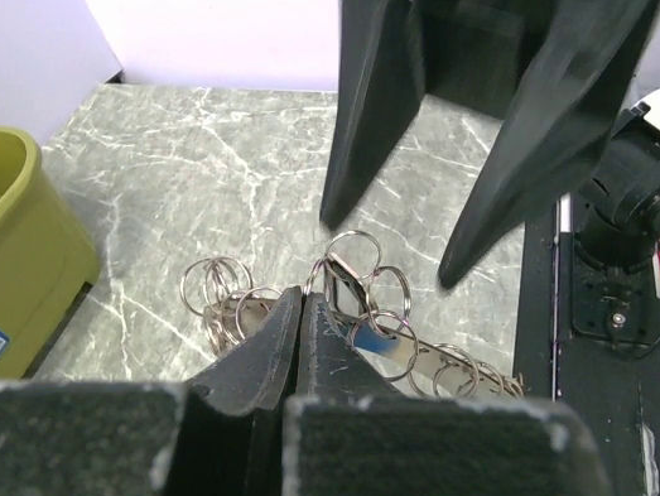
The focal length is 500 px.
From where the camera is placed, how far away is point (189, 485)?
4.1cm

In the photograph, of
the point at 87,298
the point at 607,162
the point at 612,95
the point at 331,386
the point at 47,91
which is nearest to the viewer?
the point at 331,386

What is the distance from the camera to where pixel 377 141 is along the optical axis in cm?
19.0

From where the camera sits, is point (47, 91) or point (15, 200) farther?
point (47, 91)

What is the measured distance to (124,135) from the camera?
735 millimetres

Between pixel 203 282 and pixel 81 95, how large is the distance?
477 mm

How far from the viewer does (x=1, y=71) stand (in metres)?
0.674

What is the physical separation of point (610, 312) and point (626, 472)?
0.437 ft

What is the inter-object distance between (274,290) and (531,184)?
1.187 feet

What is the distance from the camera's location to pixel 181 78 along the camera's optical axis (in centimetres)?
84.6

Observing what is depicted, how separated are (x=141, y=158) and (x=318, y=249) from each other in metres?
0.320

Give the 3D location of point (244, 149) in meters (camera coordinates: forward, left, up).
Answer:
(0.671, 0.117, 0.134)

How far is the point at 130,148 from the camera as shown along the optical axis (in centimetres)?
71.3

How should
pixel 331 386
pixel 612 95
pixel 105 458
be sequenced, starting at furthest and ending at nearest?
1. pixel 612 95
2. pixel 331 386
3. pixel 105 458

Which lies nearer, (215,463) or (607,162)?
(215,463)

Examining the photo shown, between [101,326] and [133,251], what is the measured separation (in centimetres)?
10.0

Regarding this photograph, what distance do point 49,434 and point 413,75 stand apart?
18.7 centimetres

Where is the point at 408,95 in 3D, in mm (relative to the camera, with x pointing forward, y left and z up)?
(195, -31, 60)

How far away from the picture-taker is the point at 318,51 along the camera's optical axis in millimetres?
727

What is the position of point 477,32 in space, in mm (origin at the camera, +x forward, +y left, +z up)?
(173, -52, 76)

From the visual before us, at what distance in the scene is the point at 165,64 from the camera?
830mm

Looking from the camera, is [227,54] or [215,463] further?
[227,54]

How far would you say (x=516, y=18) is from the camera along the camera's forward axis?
0.526 ft
